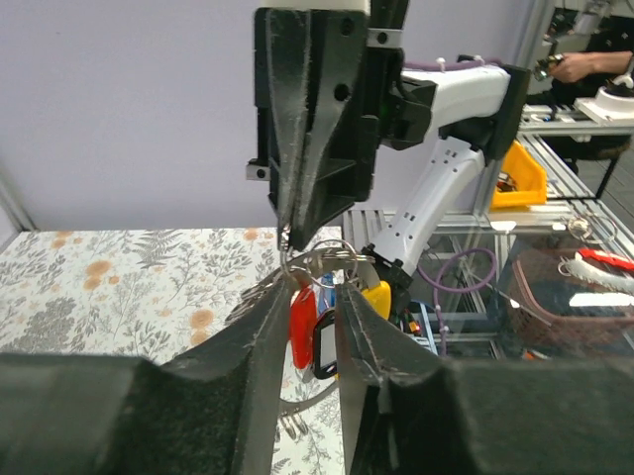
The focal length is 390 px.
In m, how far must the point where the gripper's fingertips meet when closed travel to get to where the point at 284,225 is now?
0.033

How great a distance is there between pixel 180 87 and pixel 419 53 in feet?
1.398

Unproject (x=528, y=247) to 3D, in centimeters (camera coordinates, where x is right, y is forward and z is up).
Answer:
(41.8, 76.4, -1.0)

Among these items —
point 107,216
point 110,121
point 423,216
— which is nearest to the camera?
point 423,216

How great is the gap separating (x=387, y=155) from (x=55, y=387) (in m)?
0.800

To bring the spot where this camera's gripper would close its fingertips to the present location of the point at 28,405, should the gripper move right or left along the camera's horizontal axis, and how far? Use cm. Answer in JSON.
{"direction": "left", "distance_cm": 2.0}

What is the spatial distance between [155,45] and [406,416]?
0.754 metres

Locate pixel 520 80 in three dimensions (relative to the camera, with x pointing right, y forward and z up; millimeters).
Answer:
(241, 458, 195)

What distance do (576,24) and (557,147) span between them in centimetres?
57.3

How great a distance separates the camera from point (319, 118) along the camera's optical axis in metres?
0.181

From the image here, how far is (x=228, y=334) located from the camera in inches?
3.58

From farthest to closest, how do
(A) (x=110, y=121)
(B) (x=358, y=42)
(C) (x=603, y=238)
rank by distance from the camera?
(C) (x=603, y=238)
(A) (x=110, y=121)
(B) (x=358, y=42)

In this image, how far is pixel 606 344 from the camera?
23.21 inches

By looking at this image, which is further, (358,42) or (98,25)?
(98,25)

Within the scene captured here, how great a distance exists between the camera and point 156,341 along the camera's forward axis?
610mm

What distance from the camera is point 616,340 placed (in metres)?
0.595

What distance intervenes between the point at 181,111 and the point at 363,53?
2.036 feet

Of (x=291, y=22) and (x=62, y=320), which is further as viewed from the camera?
(x=62, y=320)

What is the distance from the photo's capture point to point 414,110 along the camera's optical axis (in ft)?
1.038

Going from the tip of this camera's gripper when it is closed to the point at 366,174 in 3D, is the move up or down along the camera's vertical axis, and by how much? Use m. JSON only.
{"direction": "up", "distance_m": 0.058}

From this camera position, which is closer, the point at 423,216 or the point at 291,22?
the point at 291,22

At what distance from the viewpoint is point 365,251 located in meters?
0.540

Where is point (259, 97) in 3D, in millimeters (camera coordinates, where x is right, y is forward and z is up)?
(-34, 215, 81)

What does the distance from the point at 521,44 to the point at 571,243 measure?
0.401 m

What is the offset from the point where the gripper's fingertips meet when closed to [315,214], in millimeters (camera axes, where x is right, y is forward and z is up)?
(2, 31, 32)

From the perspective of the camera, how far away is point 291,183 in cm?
16.9

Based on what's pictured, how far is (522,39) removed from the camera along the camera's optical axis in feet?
2.034
